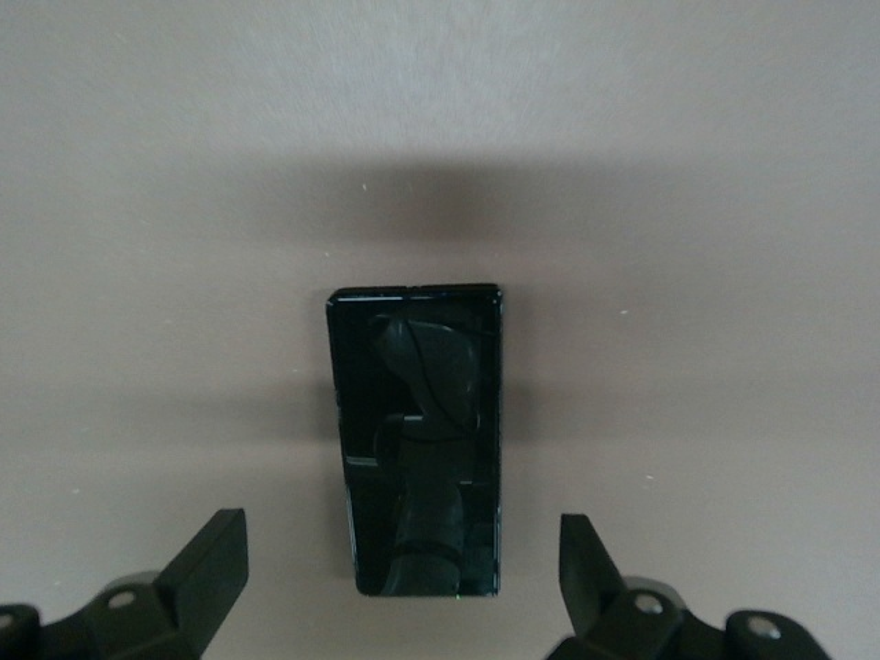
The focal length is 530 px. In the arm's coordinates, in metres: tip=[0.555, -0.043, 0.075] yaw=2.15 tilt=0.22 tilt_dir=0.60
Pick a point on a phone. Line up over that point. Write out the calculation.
Phone: at (415, 442)
Where the gripper would land: (415, 415)
Offset right in the picture ≈ 0.000 m
Offset up in the picture ≈ -0.013 m
Picture right, in the arm's axes = (cos(yaw), sin(yaw)) = (cos(2.15), sin(2.15)) = (-0.547, 0.837)
Picture up, in the arm's axes = (-sin(yaw), cos(yaw)) = (-0.837, -0.547)
Move = offset right × picture right + offset up × picture up = 0.000 × (-0.547, 0.837) + (-0.013) × (-0.837, -0.547) = (0.011, 0.007) m
Target = tip + move = (0.555, -0.043) + (0.011, 0.007) = (0.566, -0.036) m
Distance to move = √(0.011² + 0.007²) = 0.013 m
Lined up before the move (within 0.02 m)? 0.013 < 0.02, so yes
